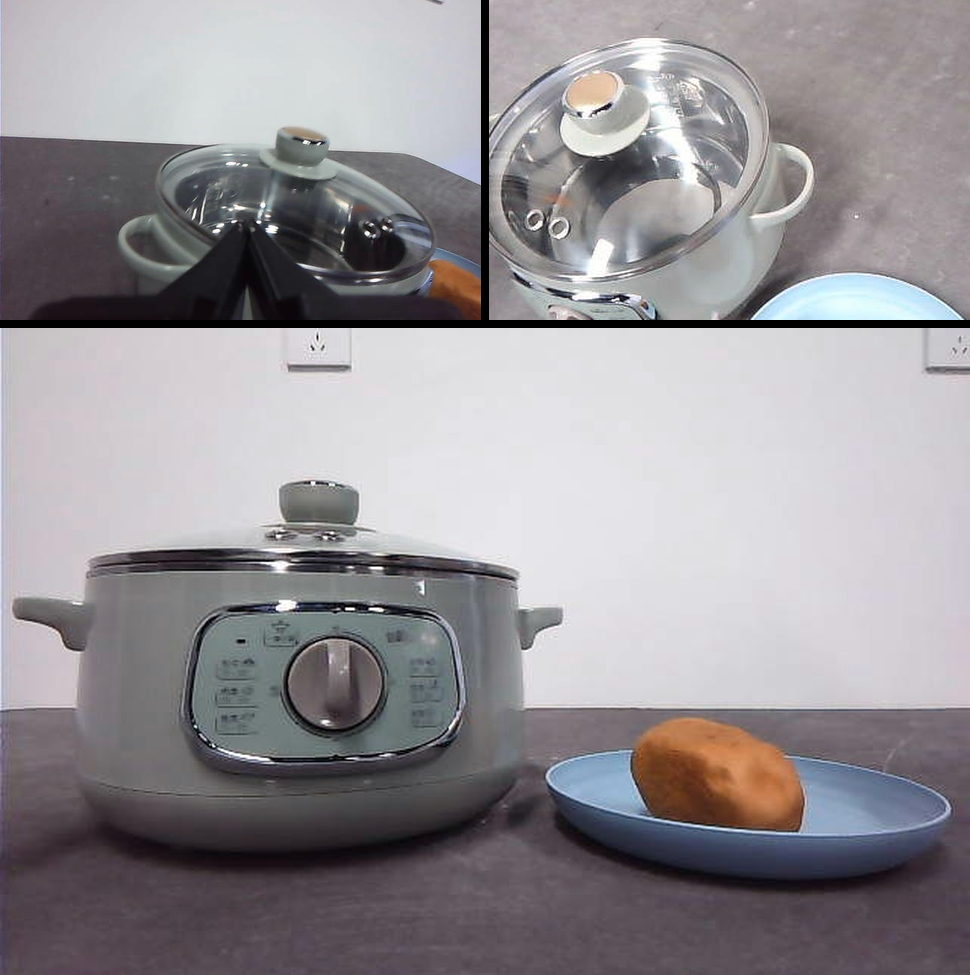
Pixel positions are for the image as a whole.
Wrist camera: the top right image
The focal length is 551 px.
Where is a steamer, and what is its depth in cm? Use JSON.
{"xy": [732, 267], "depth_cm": 42.5}
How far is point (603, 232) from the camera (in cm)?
53.7
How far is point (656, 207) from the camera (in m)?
0.542
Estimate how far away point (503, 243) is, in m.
0.416
